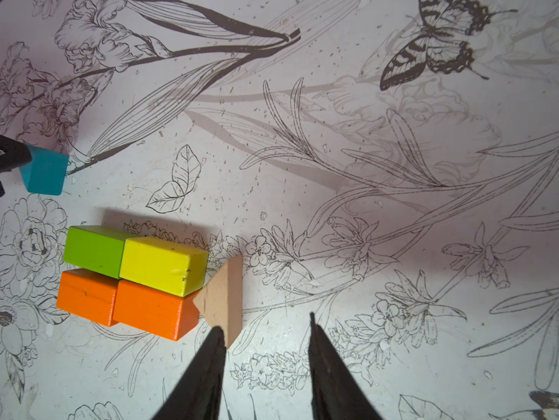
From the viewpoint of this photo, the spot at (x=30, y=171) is 8 inches away.
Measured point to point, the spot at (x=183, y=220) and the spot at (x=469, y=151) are 9 inches apart.
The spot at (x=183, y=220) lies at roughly 8 inches from the camera.
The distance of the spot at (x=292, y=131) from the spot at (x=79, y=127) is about 9 inches.
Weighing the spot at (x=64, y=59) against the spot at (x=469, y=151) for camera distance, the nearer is the spot at (x=469, y=151).
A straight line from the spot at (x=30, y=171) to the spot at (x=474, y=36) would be 15 inches long.
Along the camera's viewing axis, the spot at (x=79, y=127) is 9 inches out.
